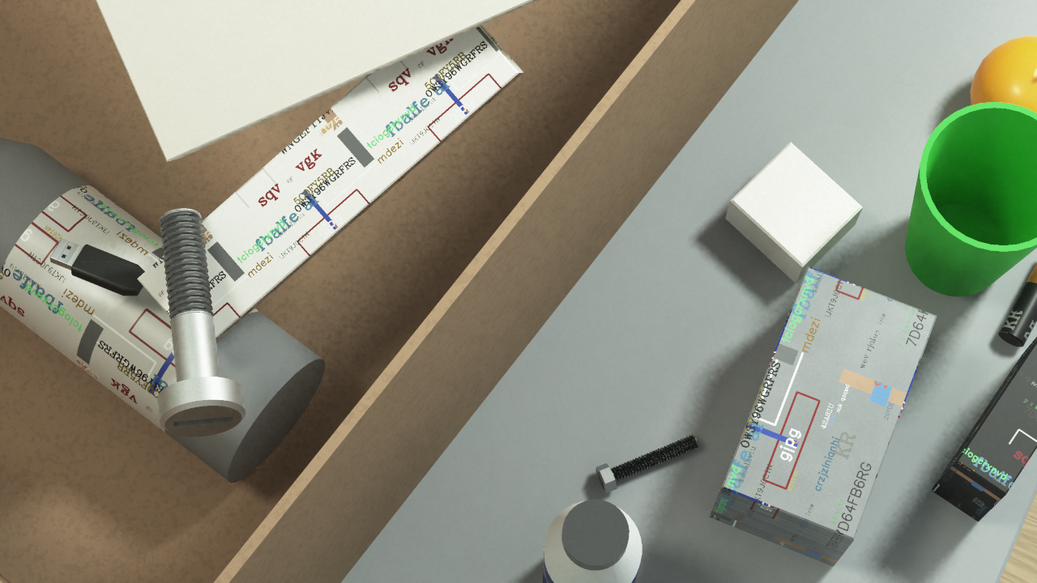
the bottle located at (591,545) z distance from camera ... 39.4 inches
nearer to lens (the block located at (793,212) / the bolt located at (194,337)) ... the bolt
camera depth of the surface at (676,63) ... 40.8 inches
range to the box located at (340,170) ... 40.9 inches
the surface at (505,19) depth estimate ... 47.9 inches
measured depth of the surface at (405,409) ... 39.3 inches
